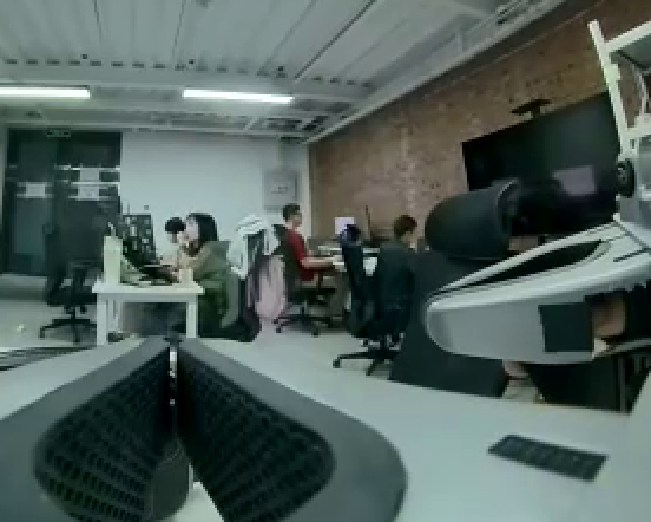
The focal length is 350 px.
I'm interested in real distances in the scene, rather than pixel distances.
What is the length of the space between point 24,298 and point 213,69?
12.513 feet

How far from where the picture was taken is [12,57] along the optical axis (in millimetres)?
2196

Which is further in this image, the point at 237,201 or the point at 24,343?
the point at 237,201

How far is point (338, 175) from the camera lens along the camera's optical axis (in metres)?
5.07

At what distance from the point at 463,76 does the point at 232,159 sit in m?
3.09

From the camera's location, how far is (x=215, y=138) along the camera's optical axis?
15.356 ft

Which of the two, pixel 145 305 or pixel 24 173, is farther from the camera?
pixel 24 173

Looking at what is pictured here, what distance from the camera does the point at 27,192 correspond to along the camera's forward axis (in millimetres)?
3614

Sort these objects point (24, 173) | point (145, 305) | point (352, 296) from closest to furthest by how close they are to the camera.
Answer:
point (145, 305), point (352, 296), point (24, 173)

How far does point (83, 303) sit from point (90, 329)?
0.35 metres

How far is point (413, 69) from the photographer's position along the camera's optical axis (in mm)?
3686

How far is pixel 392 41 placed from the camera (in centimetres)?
324.0

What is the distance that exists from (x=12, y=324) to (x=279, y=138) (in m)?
4.33

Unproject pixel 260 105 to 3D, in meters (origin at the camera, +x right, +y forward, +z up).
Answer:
(-0.743, 4.363, 2.009)

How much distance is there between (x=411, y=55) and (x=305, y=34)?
1.27 metres

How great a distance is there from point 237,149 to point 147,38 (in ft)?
7.80

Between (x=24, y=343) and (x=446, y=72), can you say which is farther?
(x=446, y=72)

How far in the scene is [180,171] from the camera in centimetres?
449.0

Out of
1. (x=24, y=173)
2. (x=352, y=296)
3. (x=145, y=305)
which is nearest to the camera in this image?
(x=145, y=305)

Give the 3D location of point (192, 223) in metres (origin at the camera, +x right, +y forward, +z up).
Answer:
(-0.853, 2.242, 0.229)

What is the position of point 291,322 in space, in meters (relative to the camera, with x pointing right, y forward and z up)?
(-0.372, 4.296, -0.707)

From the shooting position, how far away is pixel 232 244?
237.9 cm

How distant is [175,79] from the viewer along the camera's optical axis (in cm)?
321.3
